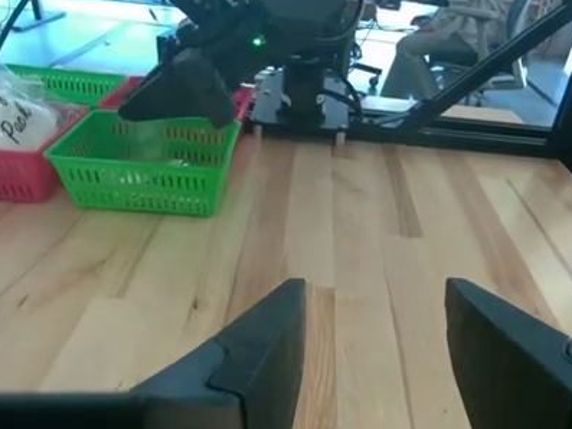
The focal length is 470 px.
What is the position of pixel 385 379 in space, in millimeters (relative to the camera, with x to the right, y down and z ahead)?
(65, 108, 299)

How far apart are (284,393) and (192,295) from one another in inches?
11.41

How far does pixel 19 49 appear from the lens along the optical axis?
140.72 inches

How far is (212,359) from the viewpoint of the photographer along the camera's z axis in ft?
0.222

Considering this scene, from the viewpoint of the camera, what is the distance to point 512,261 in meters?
0.409

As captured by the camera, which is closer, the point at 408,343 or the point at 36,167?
the point at 408,343

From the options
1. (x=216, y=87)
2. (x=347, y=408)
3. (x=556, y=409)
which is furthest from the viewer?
(x=216, y=87)

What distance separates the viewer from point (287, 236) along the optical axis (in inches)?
16.90

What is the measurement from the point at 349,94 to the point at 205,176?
0.288 m

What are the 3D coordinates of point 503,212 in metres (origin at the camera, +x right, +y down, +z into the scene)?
(0.235, -0.002, 0.481)

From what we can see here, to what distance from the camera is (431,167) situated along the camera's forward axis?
564 millimetres

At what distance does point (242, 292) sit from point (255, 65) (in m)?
0.188

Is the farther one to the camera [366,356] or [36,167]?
[36,167]

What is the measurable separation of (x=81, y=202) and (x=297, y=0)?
266 mm

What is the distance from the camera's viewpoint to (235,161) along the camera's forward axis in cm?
54.6

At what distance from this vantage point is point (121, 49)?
3699mm

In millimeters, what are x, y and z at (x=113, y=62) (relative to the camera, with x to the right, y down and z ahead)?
(-1201, -1070, 3427)

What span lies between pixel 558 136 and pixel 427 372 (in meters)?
0.448

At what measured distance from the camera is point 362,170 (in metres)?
0.546

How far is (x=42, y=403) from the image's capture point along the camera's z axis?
3.6 cm

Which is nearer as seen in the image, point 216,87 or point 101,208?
point 216,87

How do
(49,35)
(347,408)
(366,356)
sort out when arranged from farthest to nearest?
(49,35), (366,356), (347,408)
